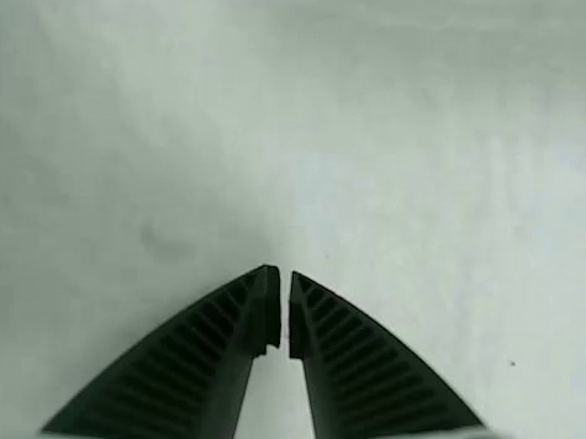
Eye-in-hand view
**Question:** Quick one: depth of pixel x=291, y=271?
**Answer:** Pixel x=291, y=271 is at a depth of 0.129 m.

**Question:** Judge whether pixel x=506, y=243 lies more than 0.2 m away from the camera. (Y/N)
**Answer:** N.

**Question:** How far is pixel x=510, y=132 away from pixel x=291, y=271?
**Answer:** Pixel x=510, y=132 and pixel x=291, y=271 are 0.062 m apart.

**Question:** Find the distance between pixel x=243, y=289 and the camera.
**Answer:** In this image, the depth of pixel x=243, y=289 is roughly 0.120 m.

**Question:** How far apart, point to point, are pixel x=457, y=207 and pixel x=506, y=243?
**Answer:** The Euclidean distance from pixel x=457, y=207 to pixel x=506, y=243 measures 0.015 m.

